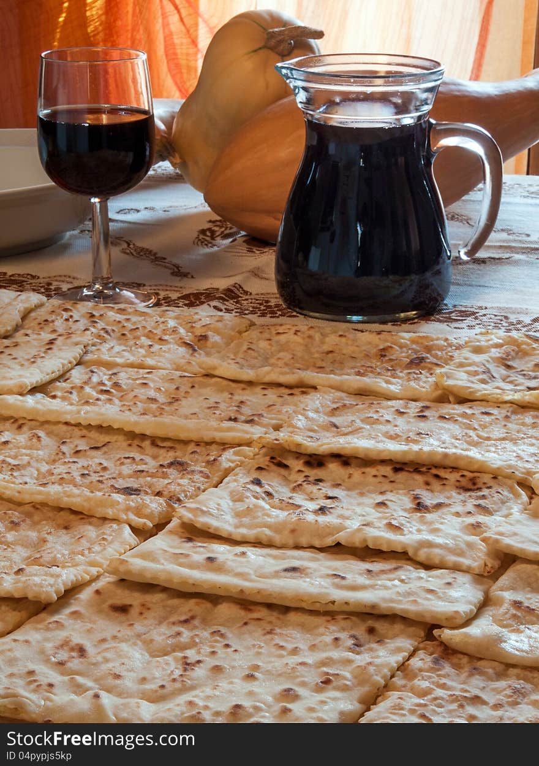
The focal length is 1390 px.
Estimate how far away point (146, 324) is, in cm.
91.6
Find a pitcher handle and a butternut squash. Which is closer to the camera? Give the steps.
Pitcher handle: at (489, 173), depth ≈ 96.3 cm
Butternut squash: at (236, 85), depth ≈ 107.6 cm
Comparison: 96.3 < 107.6
Answer: pitcher handle
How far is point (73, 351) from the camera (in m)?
0.874
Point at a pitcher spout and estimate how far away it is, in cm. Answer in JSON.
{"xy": [364, 88], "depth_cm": 87.1}
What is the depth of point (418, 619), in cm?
64.7
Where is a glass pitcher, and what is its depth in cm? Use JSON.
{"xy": [374, 191], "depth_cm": 88.7}
